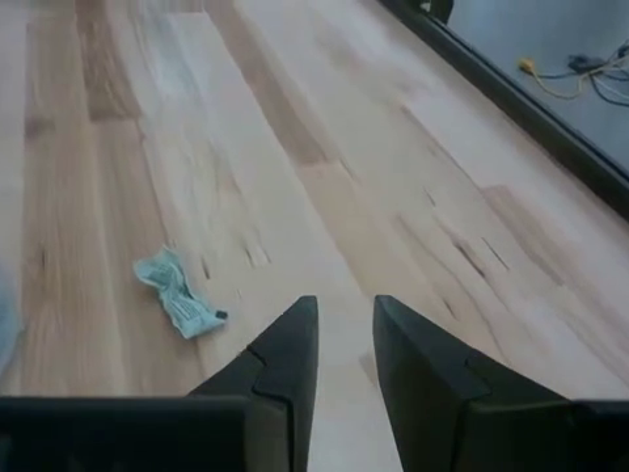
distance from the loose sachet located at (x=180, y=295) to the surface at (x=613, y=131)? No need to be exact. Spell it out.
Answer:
Two thousand five hundred forty-three millimetres.
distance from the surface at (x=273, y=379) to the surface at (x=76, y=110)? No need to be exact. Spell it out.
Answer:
Three hundred thirty-four millimetres.
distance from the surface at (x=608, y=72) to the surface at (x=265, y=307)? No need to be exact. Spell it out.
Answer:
Three thousand seventy-one millimetres.
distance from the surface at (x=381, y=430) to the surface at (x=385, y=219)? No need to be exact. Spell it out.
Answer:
One hundred thirty-nine millimetres.
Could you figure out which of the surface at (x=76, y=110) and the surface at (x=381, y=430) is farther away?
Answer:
The surface at (x=76, y=110).
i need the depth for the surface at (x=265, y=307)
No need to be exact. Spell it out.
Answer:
Two hundred thirty-three millimetres.
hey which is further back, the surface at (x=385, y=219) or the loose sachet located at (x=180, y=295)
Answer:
The surface at (x=385, y=219).
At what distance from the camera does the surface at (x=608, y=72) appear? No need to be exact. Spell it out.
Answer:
Two thousand five hundred thirty-nine millimetres.
